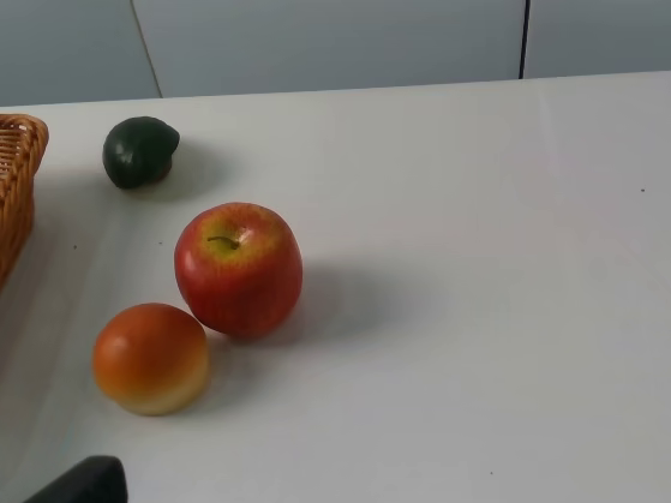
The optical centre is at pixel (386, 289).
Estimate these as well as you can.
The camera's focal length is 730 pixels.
Question: Determine where the apple lies with respect to the gripper's fingertips, reporting x, y, z in inches with camera axes x right, y down, z forward.
Answer: (-3.6, -1.7, 12.5)

